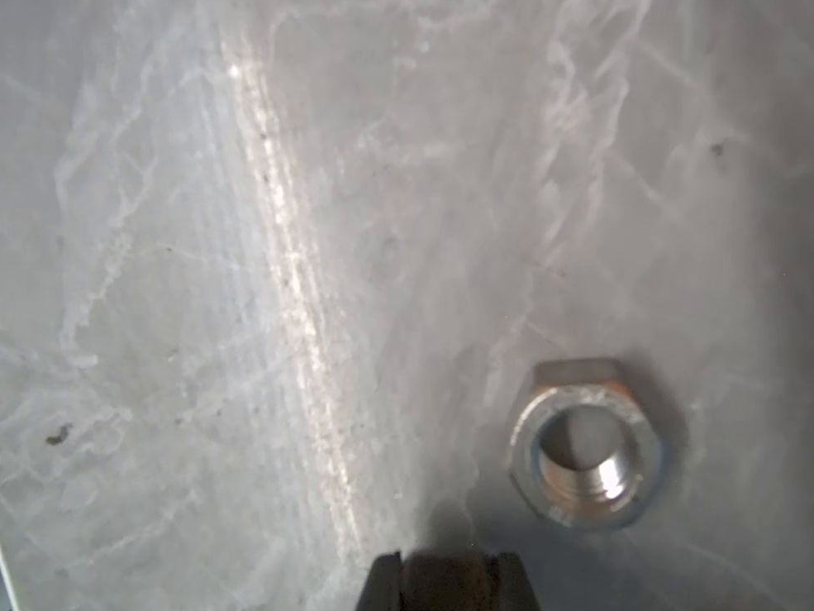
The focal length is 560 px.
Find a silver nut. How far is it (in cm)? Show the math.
Position in the image: (589, 496)
Edges: (511, 443), (663, 443)
Span in the image = 663 - 511 = 152 px
Actual span ≈ 2.4 cm
Depth = focal length · actual span / span in the image = 560 · 2.4 / 152 = 8.8 cm
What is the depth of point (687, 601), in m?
0.10
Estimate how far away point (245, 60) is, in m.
0.10
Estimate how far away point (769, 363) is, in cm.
9.5
